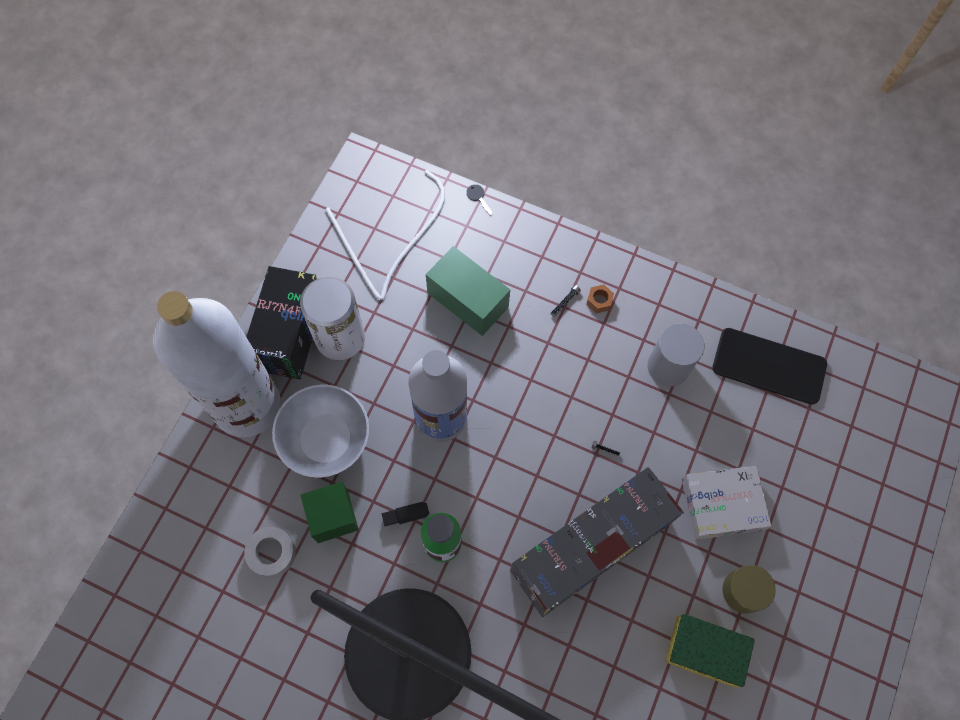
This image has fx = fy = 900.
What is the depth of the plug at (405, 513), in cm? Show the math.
Actual span ≈ 5.5 cm
Endpoints: (383, 520), (427, 508)
Span in the image = √((427 − 383)² + (520 − 508)²) = 46 px
Depth = focal length × actual span ÷ span in the image = 900 × 5.5 ÷ 46 = 107.6 cm
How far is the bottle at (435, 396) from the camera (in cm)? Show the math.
Actual span ≈ 6.2 cm
Endpoints: (411, 396), (466, 396)
Span in the image = 466 − 411 = 55 px
Depth = focal length × actual span ÷ span in the image = 900 × 6.2 ÷ 55 = 101.5 cm
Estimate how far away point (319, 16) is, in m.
2.46
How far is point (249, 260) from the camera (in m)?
2.19
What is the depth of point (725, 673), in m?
1.02
